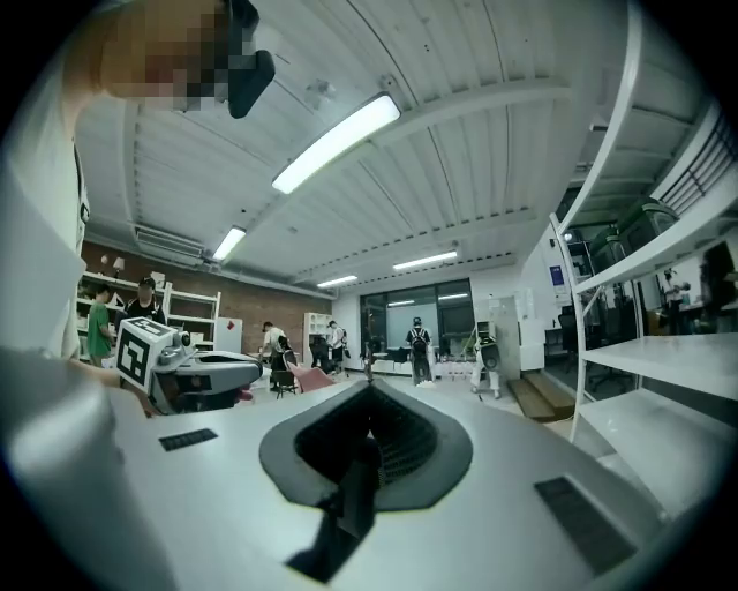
Q: Which sits further from the lens, the surface at column 414, row 211 or the surface at column 227, row 319?
a. the surface at column 227, row 319 b. the surface at column 414, row 211
A: a
Q: Of the surface at column 294, row 241 and the surface at column 331, row 201, which is a longer way from the camera?
a. the surface at column 331, row 201 b. the surface at column 294, row 241
A: b
Q: Work out how far the surface at column 486, row 223 is from the camera's viewpoint.
a. 1.16 metres b. 2.36 metres
A: b
Q: Which is the closer of the two, the surface at column 348, row 174 or the surface at column 494, row 229?
a. the surface at column 494, row 229 b. the surface at column 348, row 174
A: b
